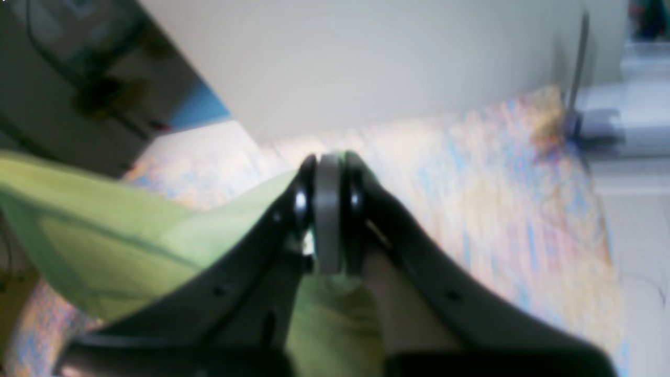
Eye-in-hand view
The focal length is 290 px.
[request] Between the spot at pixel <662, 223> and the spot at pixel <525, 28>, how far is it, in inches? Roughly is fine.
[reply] The distance is about 13 inches.
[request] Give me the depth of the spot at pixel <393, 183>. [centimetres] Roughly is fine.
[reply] Approximately 54 centimetres.
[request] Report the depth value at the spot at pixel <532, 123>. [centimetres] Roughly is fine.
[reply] It's 49 centimetres away.
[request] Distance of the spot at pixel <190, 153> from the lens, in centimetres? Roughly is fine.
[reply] Approximately 94 centimetres.
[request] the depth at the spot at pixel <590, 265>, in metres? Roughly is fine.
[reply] The camera is 0.35 metres from the spot at pixel <590, 265>.
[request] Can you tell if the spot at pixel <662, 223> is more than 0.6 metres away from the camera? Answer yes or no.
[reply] No.
